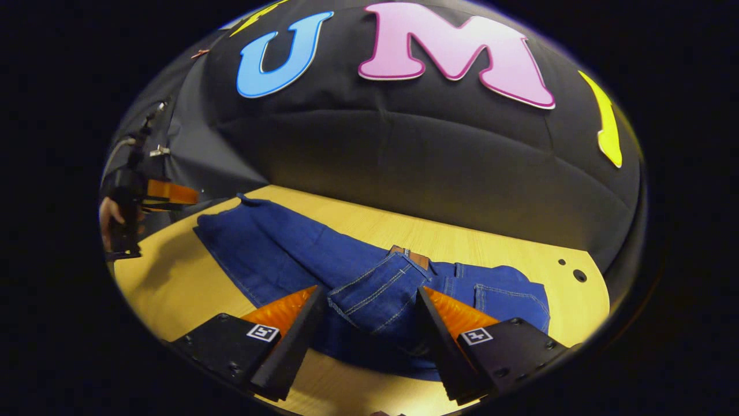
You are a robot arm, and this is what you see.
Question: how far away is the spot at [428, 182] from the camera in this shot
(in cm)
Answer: around 36.8 cm

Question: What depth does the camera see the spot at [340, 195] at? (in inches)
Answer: around 20.3 in

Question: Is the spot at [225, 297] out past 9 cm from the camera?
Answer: yes

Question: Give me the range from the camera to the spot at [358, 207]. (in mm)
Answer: around 492 mm

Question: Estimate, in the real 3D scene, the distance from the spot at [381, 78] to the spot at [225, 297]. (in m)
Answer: around 0.493 m

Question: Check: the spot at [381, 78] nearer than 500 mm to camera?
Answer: yes

